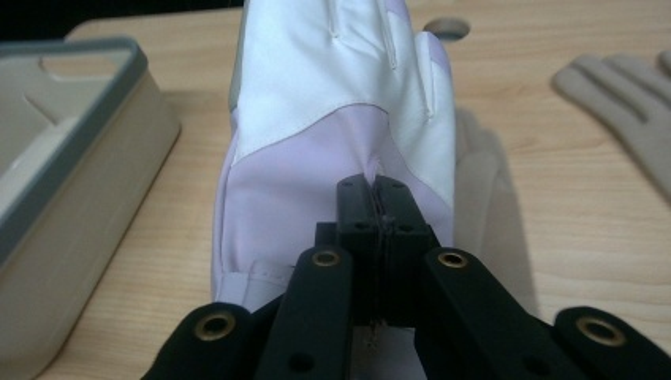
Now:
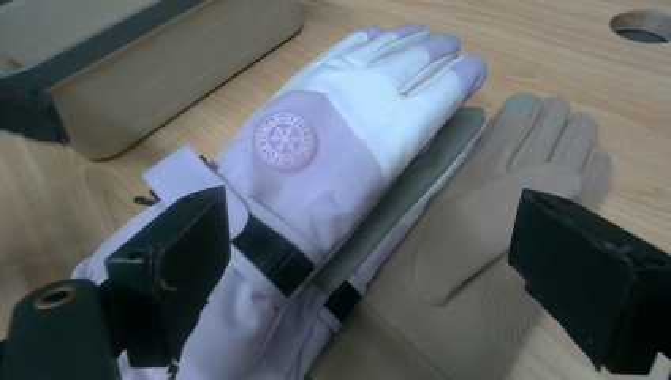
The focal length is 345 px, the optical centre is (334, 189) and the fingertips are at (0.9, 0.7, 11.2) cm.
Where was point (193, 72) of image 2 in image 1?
[104, 220]
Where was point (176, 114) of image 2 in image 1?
[102, 274]
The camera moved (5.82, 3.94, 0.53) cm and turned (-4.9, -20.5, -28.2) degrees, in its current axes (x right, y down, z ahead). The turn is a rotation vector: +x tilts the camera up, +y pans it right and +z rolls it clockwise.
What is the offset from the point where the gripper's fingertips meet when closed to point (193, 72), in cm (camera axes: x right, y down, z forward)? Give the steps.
Match in image 1: (104, 220)
Lens distortion: small
Without the rotation = (104, 220) rotated by (4.9, 20.5, 28.2) degrees = (265, 119)
Shift in x = 265 − 193 = 72 px
Pixels from centre = 265 − 334 = -69 px
Depth = (focal length × move right − pixels from centre × move ahead) / shift = (345 × 5.82 − (-69) × 0.53) / 72 = (2007.9 − (-36.57)) / 72 = 2044.47 / 72 = 28.4 cm
Right of the camera = (x − centre x) × depth / focal length = (193 − 334) × 28.4 / 345 = -11.6 cm
Down from the camera = (y − centre y) × depth / focal length = (72 − 189) × 28.4 / 345 = -9.6 cm
From the fingertips = (right, down, depth) − fingertips = (-11.6, -9.6, 28.4) − (0.9, 0.7, 11.2) = (-12.5, -10.3, 17.2) cm
Would closing now pinch that exact spot? no
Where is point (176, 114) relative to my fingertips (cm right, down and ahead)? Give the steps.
Match in image 1: (102, 274)
Lens distortion: small
Without the rotation = (102, 274) rotated by (4.9, 20.5, 28.2) degrees = (245, 160)
Shift in x = 245 − 176 = 69 px
Pixels from centre = 245 − 334 = -89 px
Depth = (focal length × move right − pixels from centre × move ahead) / shift = (345 × 5.82 − (-89) × 0.53) / 69 = (2007.9 − (-47.17)) / 69 = 2055.07 / 69 = 29.8 cm
Right of the camera = (x − centre x) × depth / focal length = (176 − 334) × 29.8 / 345 = -13.6 cm
Down from the camera = (y − centre y) × depth / focal length = (114 − 189) × 29.8 / 345 = -6.5 cm
From the fingertips = (right, down, depth) − fingertips = (-13.6, -6.5, 29.8) − (0.9, 0.7, 11.2) = (-14.5, -7.2, 18.6) cm
Would closing now pinch that exact spot? no
